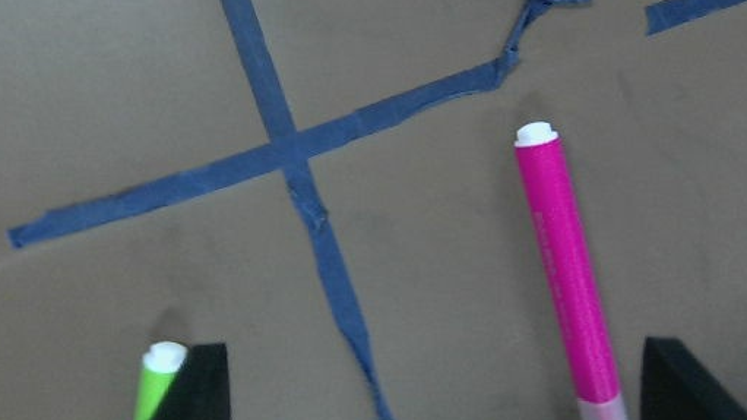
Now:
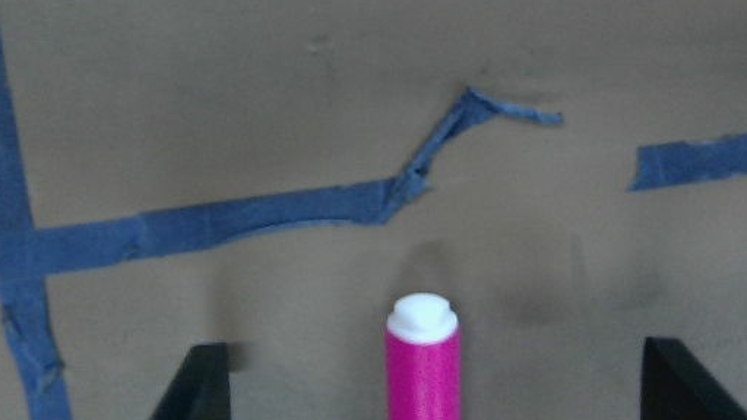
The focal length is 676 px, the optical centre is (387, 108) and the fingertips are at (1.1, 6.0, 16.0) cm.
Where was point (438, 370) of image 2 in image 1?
[553, 164]
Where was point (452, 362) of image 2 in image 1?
[561, 158]
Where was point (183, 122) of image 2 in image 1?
[367, 51]
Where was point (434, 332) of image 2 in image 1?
[545, 138]
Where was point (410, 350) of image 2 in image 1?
[533, 151]
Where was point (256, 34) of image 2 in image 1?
out of view
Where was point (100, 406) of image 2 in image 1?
[353, 232]
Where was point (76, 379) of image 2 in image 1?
[336, 219]
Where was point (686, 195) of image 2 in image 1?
[684, 30]
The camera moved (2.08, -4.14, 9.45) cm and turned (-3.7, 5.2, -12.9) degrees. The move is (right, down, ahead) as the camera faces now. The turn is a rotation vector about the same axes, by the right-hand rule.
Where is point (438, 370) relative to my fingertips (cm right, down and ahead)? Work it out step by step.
Same point in image 1: (553, 164)
Lens distortion: small
Without the rotation = (553, 164) rotated by (3.7, -5.2, 12.9) degrees = (478, 148)
Shift in y = 148 − 370 = -222 px
Pixels from centre = 148 − 108 = 40 px
Depth = (focal length × move down − pixels from centre × move ahead) ÷ shift = (676 × (-4.14) − 40 × 9.45) ÷ (-222) = (-2798.64 − 378) ÷ (-222) = -3176.64 ÷ (-222) = 14.3 cm
Right of the camera = (x − centre x) × depth ÷ focal length = (438 − 387) × 14.3 ÷ 676 = 1.1 cm
Down from the camera = (y − centre y) × depth ÷ focal length = (370 − 108) × 14.3 ÷ 676 = 5.5 cm
From the fingertips = (right, down, depth) − fingertips = (1.1, 5.5, 14.3) − (1.1, 6.0, 16.0) = (0.0, -0.5, -1.7) cm
Between the fingers? yes
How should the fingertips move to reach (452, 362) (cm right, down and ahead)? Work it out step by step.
Same point in image 1: (561, 158)
Lens distortion: small
Without the rotation = (561, 158) rotated by (3.7, -5.2, 12.9) degrees = (487, 144)
Shift in y = 144 − 362 = -218 px
Pixels from centre = 144 − 108 = 36 px
Depth = (focal length × move down − pixels from centre × move ahead) ÷ shift = (676 × (-4.14) − 36 × 9.45) ÷ (-218) = (-2798.64 − 340.2) ÷ (-218) = -3138.84 ÷ (-218) = 14.4 cm
Right of the camera = (x − centre x) × depth ÷ focal length = (452 − 387) × 14.4 ÷ 676 = 1.4 cm
Down from the camera = (y − centre y) × depth ÷ focal length = (362 − 108) × 14.4 ÷ 676 = 5.4 cm
From the fingertips = (right, down, depth) − fingertips = (1.4, 5.4, 14.4) − (1.1, 6.0, 16.0) = (0.3, -0.6, -1.6) cm
Between the fingers? yes
